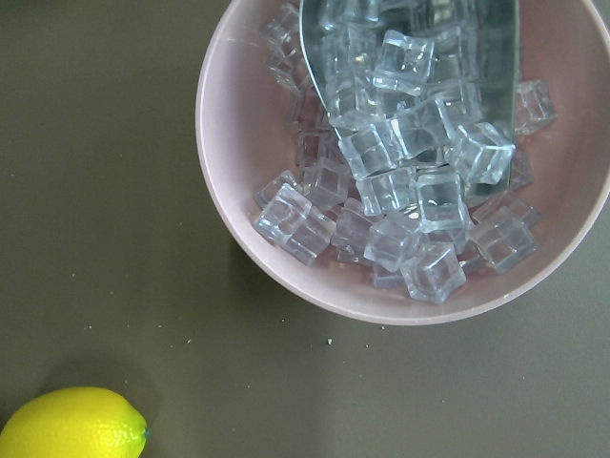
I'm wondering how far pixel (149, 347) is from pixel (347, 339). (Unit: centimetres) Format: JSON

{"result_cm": 14.2}

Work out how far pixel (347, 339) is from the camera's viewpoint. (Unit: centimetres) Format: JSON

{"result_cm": 30.6}

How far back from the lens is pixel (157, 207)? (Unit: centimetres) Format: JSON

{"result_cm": 32.0}

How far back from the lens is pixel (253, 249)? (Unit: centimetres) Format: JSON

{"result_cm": 21.6}

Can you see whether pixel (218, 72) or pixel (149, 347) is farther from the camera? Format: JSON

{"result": "pixel (149, 347)"}

